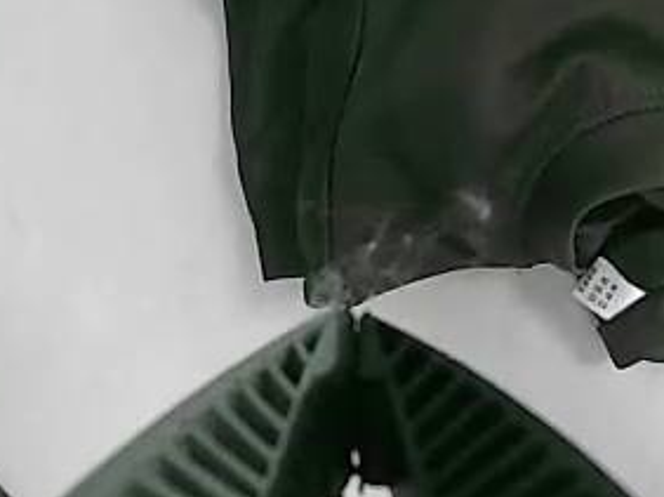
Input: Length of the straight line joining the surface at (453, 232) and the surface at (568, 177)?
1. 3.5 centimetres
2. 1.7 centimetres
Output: 1. 3.5 centimetres
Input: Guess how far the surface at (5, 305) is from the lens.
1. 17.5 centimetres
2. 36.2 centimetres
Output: 2. 36.2 centimetres
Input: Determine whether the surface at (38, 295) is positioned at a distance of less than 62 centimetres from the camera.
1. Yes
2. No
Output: 1. Yes
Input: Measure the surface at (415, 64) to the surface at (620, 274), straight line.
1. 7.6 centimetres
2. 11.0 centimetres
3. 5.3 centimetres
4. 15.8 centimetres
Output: 1. 7.6 centimetres
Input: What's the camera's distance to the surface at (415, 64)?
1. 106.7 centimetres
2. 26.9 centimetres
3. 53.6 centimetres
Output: 2. 26.9 centimetres
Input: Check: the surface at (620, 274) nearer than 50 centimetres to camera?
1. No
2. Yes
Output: 2. Yes
